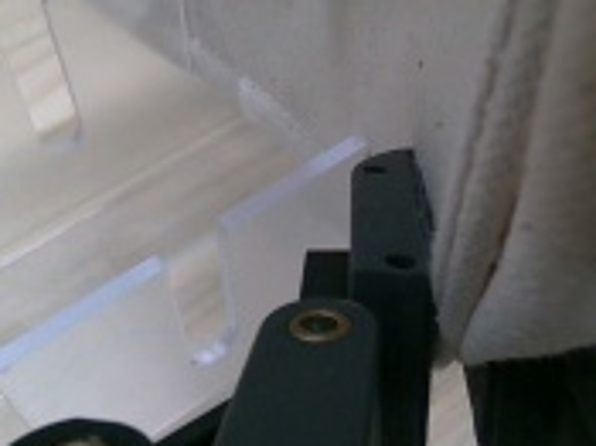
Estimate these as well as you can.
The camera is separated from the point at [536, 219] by 0.066 metres.
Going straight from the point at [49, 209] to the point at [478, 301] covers 0.138 metres.
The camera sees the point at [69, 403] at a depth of 0.128 metres.
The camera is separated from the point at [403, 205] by 0.096 metres.
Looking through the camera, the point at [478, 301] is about 0.080 metres away.
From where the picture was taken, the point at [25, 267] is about 0.191 metres away.
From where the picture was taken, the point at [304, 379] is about 0.069 metres away.
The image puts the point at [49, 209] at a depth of 0.191 metres.
